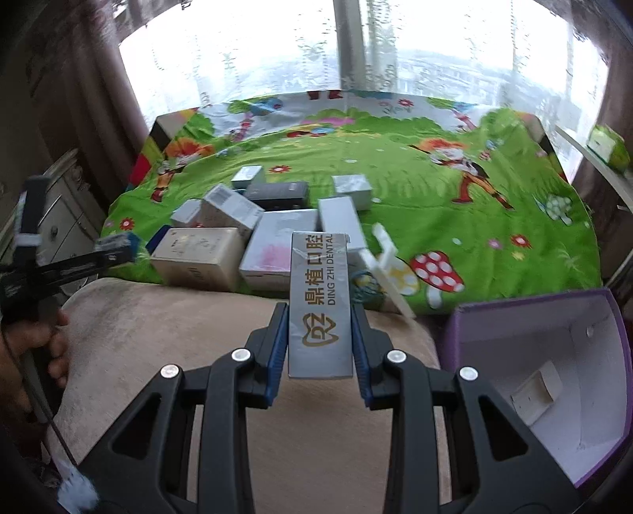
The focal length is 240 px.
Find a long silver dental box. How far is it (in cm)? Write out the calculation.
Pixel: (320, 304)
Edge pixels: (289, 305), (350, 306)
Size in the image = √((350 - 289)² + (306 - 305)²) = 61 px
Physical size ≈ 2.9 cm
Depth = focal length · physical size / size in the image = 240 · 2.9 / 61 = 11.4 cm
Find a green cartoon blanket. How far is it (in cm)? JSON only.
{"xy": [395, 170], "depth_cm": 37.9}
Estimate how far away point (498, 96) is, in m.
0.45
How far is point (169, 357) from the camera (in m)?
0.12
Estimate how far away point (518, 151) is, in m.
0.34
